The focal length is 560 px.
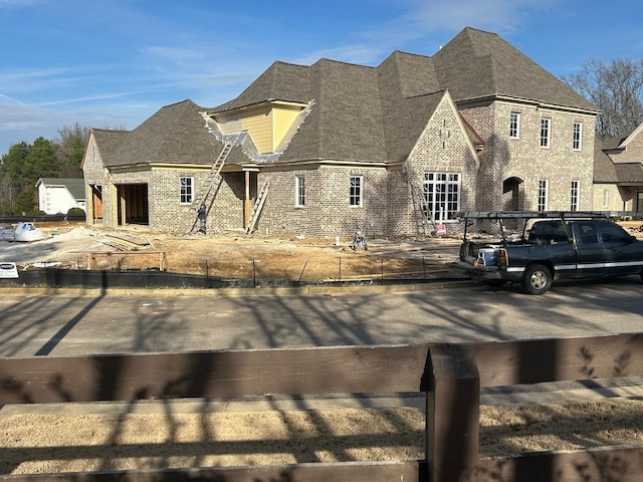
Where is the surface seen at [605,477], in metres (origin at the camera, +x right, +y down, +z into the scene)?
(1.35, 1.13, 2.67)

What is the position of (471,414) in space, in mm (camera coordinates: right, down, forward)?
(674, 778, 2521)

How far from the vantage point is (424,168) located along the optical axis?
2881 cm

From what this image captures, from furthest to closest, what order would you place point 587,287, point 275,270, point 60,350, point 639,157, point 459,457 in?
1. point 639,157
2. point 275,270
3. point 587,287
4. point 60,350
5. point 459,457

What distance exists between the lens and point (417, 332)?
982 cm

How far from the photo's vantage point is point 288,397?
625 cm

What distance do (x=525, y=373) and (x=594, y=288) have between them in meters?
13.4

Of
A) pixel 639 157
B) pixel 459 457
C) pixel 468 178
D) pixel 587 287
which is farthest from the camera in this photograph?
pixel 639 157

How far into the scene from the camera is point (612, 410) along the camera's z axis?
5895 millimetres

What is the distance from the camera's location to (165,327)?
10430 millimetres

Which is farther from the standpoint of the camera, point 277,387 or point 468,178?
point 468,178

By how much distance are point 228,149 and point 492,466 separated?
31.1 metres

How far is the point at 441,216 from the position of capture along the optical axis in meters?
29.6

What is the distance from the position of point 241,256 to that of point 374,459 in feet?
53.3

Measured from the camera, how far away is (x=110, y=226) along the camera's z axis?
3500 cm

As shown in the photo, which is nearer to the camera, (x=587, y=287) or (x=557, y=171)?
(x=587, y=287)

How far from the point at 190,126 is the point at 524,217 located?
976 inches

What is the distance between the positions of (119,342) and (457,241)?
63.6 ft

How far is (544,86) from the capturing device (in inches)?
1351

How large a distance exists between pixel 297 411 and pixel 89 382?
3.44 metres

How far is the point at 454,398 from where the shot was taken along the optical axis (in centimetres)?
252

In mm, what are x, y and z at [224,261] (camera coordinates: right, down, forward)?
(-3310, 703, 19188)
